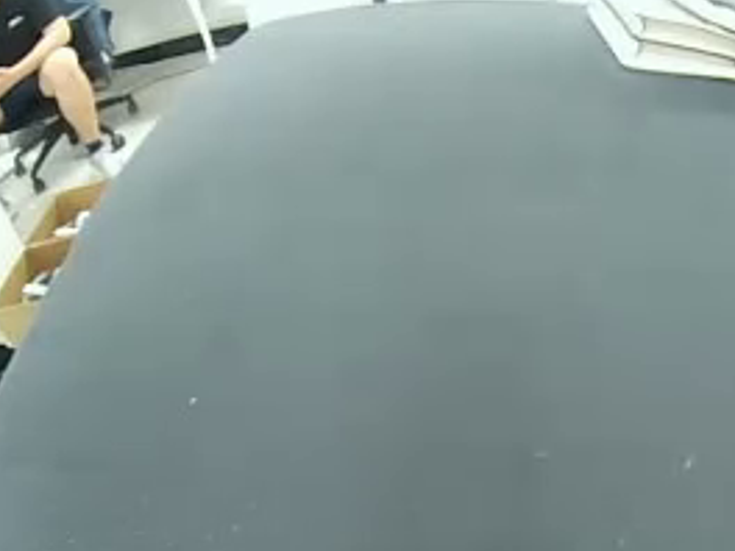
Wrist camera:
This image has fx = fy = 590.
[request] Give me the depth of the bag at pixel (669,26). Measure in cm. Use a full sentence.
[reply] Seen from the camera, the bag at pixel (669,26) lies at a depth of 47.8 centimetres.
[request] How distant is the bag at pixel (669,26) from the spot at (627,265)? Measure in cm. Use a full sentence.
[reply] The bag at pixel (669,26) lies at a distance from the spot at (627,265) of about 33.1 centimetres.
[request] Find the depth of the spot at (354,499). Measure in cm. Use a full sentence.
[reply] The depth of the spot at (354,499) is 21.9 centimetres.
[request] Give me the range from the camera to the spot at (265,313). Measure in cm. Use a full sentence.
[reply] In camera coordinates, the spot at (265,313) has a depth of 30.7 centimetres.
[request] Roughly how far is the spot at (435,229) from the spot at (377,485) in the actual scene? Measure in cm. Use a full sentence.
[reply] The distance separating the spot at (435,229) and the spot at (377,485) is roughly 16.3 centimetres.
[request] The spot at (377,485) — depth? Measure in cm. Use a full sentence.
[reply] Seen from the camera, the spot at (377,485) lies at a depth of 22.2 centimetres.
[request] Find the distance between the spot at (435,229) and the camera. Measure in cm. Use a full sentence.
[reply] From the viewpoint of this photo, the spot at (435,229) is 33.8 centimetres away.
